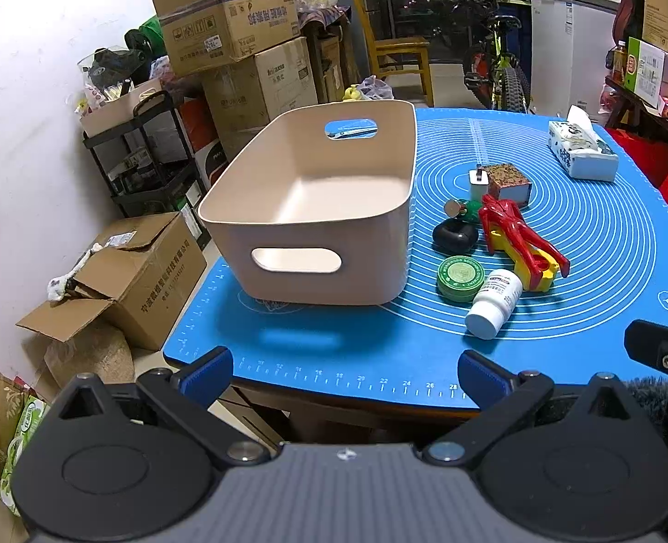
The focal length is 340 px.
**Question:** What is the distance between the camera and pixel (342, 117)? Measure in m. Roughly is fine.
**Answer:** 0.48

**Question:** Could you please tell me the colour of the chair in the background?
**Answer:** Yellowish brown

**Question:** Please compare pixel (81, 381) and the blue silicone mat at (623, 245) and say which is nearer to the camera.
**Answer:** pixel (81, 381)

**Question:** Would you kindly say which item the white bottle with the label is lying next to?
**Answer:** The white bottle is lying next to the round green tin.

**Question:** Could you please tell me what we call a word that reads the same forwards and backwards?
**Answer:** A palindrome

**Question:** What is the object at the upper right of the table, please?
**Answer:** It is a packet of tissues with one tissue sticking out of the top.

